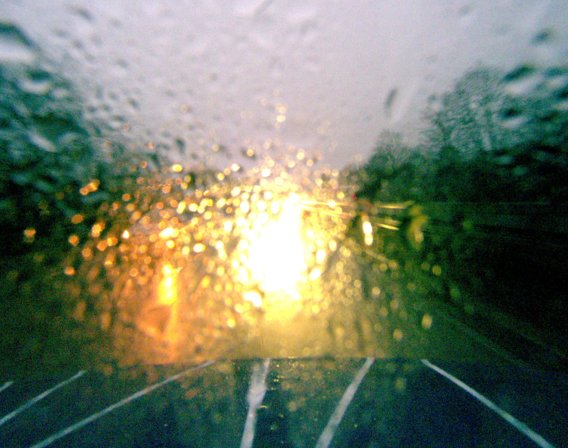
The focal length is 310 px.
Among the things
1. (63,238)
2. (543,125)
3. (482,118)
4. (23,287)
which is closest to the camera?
(23,287)

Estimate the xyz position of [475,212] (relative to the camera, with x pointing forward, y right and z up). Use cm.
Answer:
(608, 363, 24)

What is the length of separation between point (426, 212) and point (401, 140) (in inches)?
2322

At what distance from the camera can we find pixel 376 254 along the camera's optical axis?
346 inches

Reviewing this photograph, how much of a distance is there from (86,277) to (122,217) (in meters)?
21.9

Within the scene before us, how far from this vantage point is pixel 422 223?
31.2ft

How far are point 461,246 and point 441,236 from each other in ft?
2.36

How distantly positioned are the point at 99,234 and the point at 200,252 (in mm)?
11276

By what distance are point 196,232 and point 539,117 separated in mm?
29079

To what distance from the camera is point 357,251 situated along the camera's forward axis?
381 inches

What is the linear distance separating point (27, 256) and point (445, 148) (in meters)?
40.6

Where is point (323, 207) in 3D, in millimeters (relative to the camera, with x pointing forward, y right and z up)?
(28857, 3580, 1621)

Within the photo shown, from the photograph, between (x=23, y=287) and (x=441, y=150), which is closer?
(x=23, y=287)

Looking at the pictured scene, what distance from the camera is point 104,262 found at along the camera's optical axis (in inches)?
369

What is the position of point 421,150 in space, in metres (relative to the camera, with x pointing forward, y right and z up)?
(42.69, 18.81, 10.21)

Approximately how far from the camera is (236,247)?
11595 mm

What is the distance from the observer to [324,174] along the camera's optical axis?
23391mm

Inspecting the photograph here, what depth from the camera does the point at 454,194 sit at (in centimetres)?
3808

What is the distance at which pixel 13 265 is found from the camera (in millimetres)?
9453

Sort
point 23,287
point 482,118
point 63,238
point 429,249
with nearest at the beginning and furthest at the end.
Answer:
1. point 23,287
2. point 429,249
3. point 63,238
4. point 482,118

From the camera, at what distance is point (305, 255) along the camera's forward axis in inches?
370

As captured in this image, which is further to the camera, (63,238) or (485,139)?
(485,139)

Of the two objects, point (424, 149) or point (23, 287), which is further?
point (424, 149)
